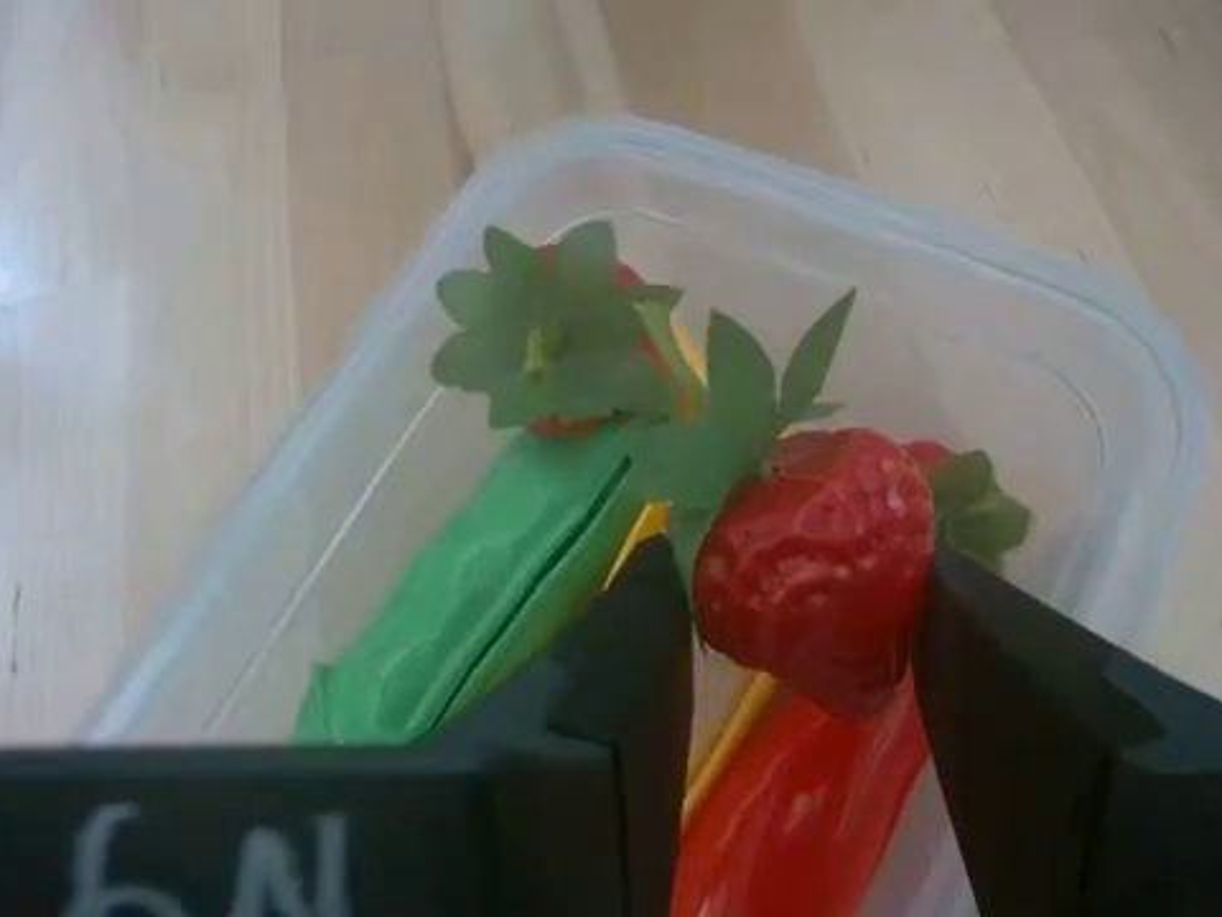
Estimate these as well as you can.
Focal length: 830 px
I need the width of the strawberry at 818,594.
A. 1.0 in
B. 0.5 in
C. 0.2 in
A.
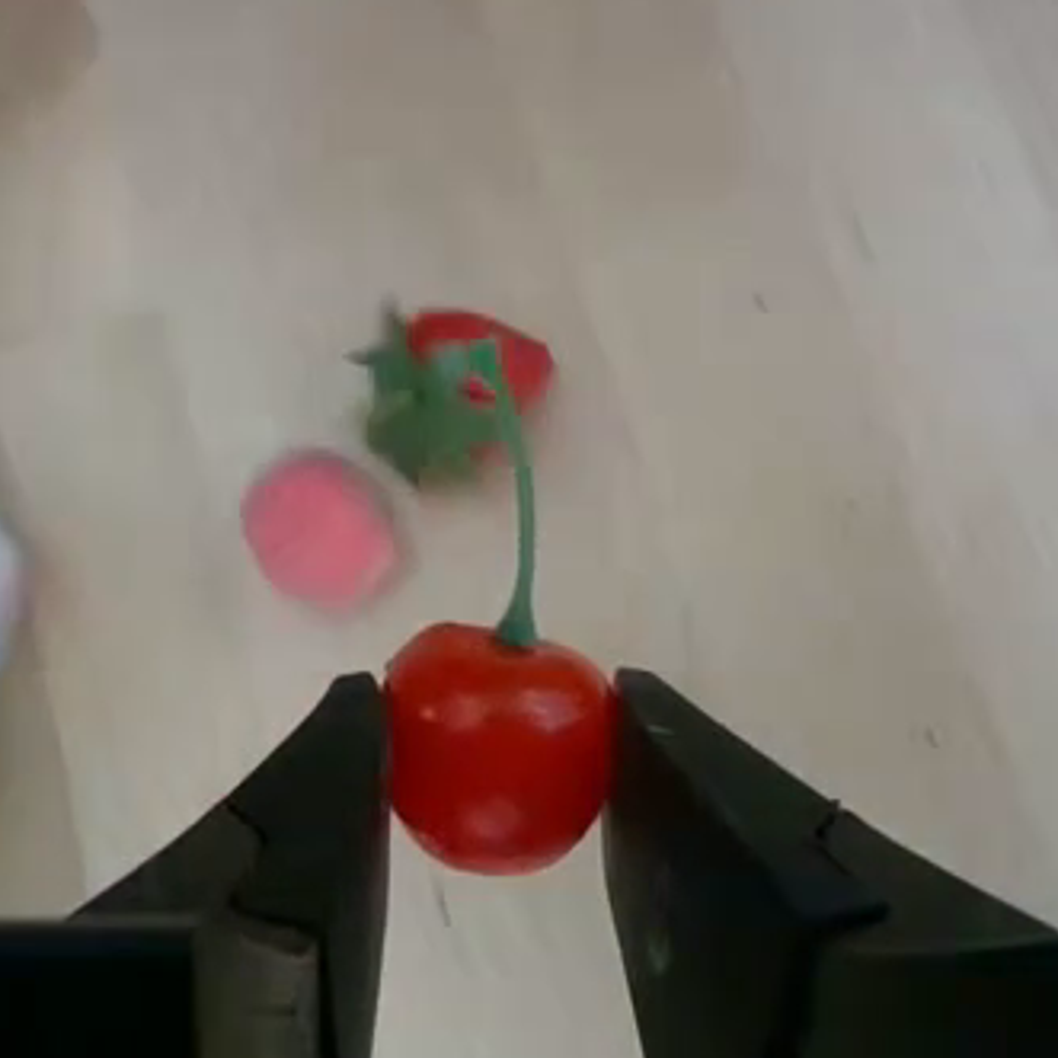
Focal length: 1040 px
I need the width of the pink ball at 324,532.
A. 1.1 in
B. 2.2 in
A.
